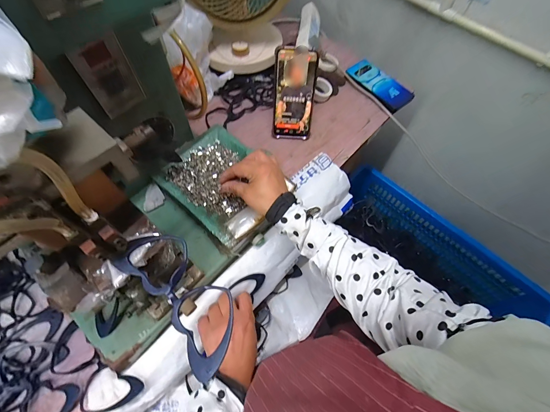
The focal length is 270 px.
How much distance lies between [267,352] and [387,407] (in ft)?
1.098

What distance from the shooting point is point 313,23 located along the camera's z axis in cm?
69.3

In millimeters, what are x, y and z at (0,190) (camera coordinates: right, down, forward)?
(-169, -10, 170)

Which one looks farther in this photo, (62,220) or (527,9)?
(527,9)

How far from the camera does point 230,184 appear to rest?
414mm

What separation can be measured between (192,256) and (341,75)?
1.792 ft

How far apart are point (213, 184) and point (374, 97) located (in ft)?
1.432

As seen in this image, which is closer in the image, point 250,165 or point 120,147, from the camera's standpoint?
point 120,147

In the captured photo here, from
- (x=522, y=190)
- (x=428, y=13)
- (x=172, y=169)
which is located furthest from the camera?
(x=522, y=190)

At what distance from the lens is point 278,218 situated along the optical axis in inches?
15.20

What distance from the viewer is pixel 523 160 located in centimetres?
80.1

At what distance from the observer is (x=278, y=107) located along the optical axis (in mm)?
537

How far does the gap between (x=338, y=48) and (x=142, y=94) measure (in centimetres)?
57.3

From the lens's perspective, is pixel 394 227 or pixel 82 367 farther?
pixel 394 227

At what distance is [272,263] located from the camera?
0.480 meters

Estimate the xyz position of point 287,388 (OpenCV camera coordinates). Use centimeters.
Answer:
(1.3, 18.3, 27.9)

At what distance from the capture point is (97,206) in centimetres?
23.0

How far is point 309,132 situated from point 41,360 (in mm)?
575

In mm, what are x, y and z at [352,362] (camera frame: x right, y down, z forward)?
(73, 147, 260)

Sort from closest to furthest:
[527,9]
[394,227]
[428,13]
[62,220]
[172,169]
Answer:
1. [62,220]
2. [172,169]
3. [527,9]
4. [428,13]
5. [394,227]

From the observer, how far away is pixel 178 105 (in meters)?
0.417

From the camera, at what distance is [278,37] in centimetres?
64.6

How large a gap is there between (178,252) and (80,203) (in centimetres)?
17.6
